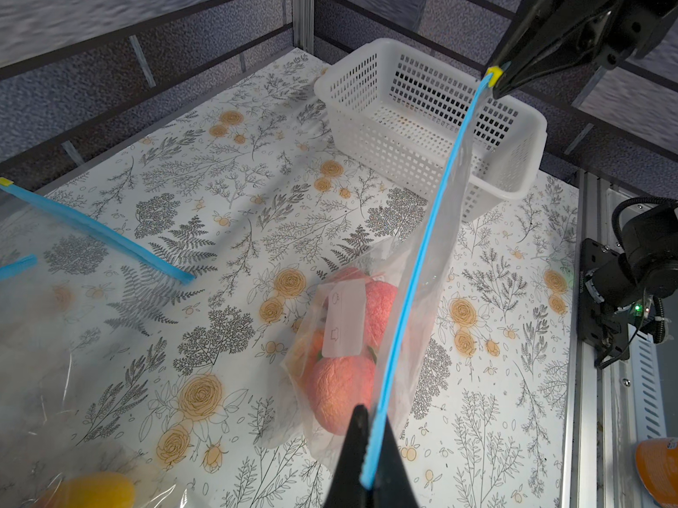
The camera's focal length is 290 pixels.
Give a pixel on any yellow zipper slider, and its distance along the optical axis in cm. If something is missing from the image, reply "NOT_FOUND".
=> (496,75), 19.8 cm
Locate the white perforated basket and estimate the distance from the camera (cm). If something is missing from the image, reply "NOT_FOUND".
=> (420,129), 59.0 cm
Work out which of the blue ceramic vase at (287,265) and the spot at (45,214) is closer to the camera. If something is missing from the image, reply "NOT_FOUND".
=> NOT_FOUND
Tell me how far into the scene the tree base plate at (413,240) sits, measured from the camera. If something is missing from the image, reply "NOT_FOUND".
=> NOT_FOUND
